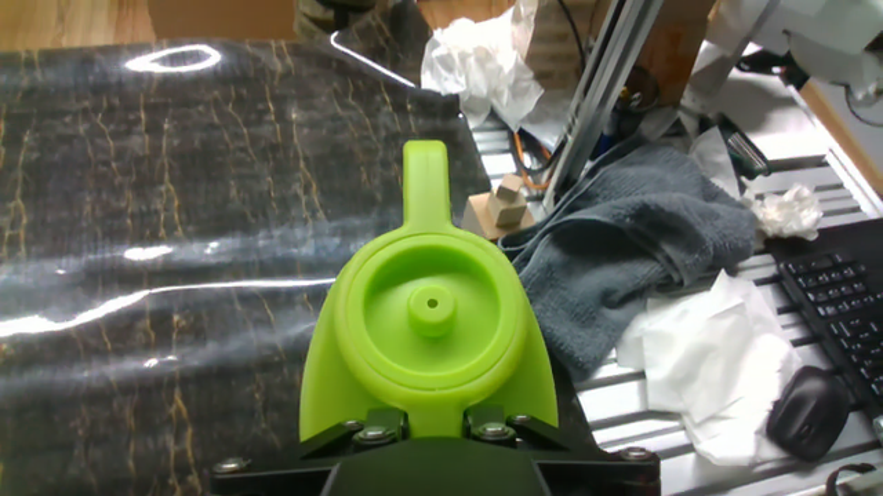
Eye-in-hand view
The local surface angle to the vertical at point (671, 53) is 8 degrees.
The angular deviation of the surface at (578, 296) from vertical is 77 degrees.
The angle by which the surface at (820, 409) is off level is 7 degrees.
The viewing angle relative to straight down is 35 degrees.
